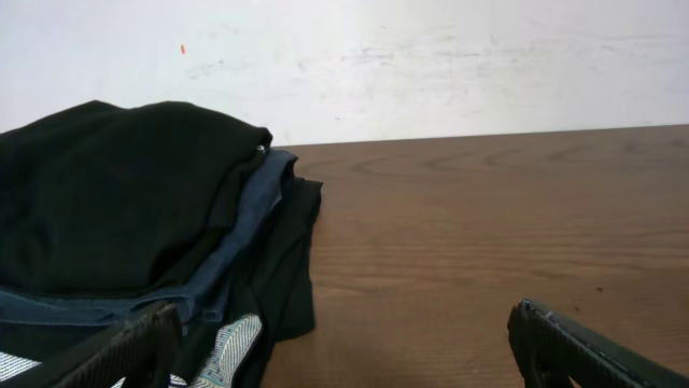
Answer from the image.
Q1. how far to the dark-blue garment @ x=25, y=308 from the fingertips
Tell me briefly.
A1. Roughly 9.3 in.

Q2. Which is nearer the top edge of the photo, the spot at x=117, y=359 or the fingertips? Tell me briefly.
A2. The fingertips are nearer the top of the photo than the spot at x=117, y=359.

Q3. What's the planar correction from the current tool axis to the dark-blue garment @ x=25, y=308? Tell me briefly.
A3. Shift 7.9 in left and 3.4 in down.

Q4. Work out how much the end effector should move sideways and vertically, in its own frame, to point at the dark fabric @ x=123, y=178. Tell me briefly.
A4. Move the gripper 6.6 in left and 1.2 in down.

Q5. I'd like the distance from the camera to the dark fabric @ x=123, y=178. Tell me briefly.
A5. It's about 10.2 in away.

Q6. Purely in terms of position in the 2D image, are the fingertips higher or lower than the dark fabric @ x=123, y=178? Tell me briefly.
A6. The fingertips are lower in the 2D image.

